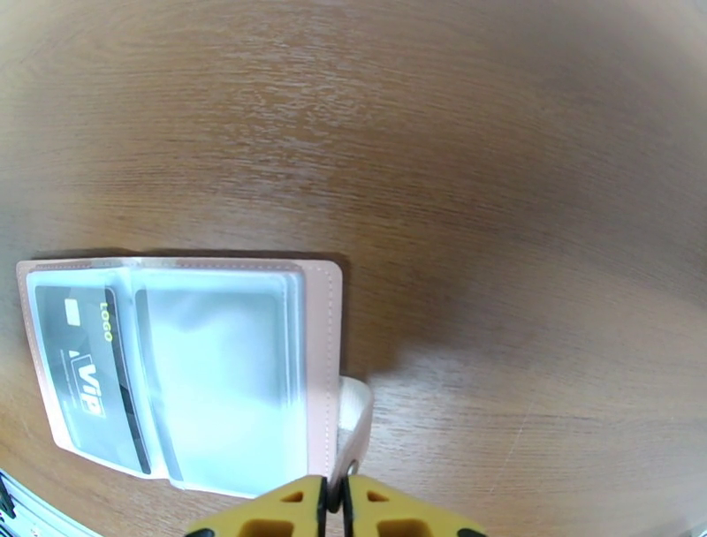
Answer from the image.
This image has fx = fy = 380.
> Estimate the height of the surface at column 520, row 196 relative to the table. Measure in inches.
0.0
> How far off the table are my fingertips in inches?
1.8
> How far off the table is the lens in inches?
4.8
